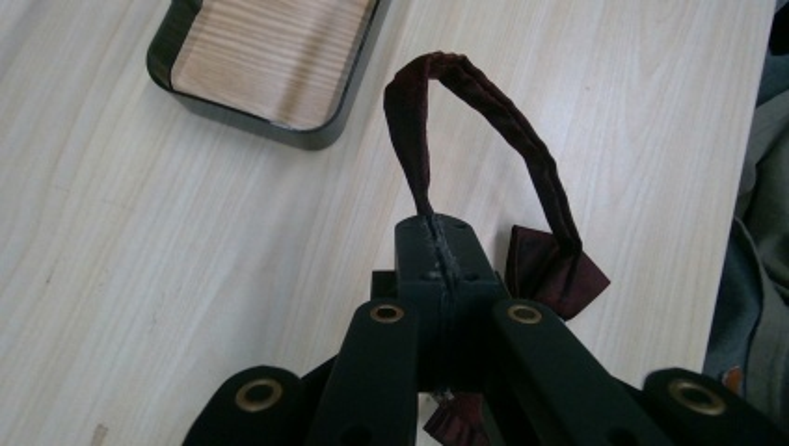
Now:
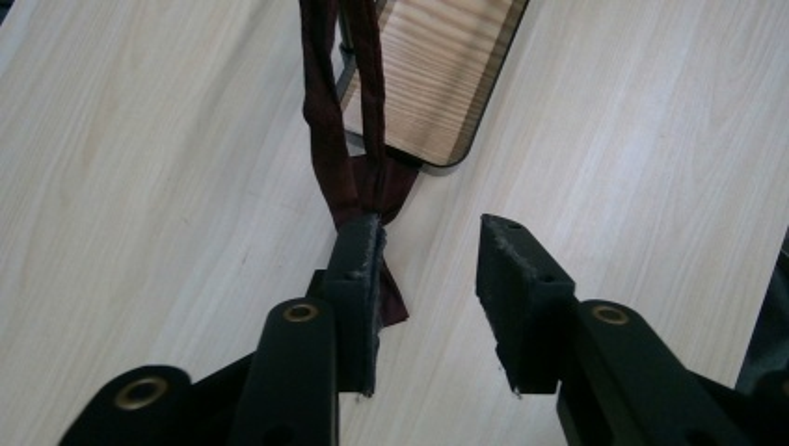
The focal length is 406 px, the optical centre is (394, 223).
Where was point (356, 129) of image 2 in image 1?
[197, 92]
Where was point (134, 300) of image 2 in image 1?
out of view
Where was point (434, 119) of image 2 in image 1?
[301, 77]
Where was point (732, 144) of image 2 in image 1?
[667, 93]
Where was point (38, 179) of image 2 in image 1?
out of view
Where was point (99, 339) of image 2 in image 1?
out of view
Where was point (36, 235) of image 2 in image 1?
out of view
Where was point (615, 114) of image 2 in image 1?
[530, 63]
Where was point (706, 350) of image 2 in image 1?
[661, 345]
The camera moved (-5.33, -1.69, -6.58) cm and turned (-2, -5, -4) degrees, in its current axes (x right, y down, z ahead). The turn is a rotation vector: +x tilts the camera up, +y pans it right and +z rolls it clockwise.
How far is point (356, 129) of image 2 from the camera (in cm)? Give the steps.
In image 1: (197, 92)
Lens distortion: small
Without the rotation = (197, 92) rotated by (2, 5, 4) degrees = (247, 69)
Shift in x = 247 - 356 = -109 px
Pixels from centre = 247 - 394 = -147 px
Depth = (focal length × move right - pixels from centre × move ahead) / shift = (406 × (-5.33) - (-147) × (-6.58)) / (-109) = (-2163.98 - 967.26) / (-109) = -3131.24 / (-109) = 28.7 cm
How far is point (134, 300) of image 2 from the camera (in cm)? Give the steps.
In image 1: out of view, so can't triangulate
Estimated depth ≈ 28.7 cm
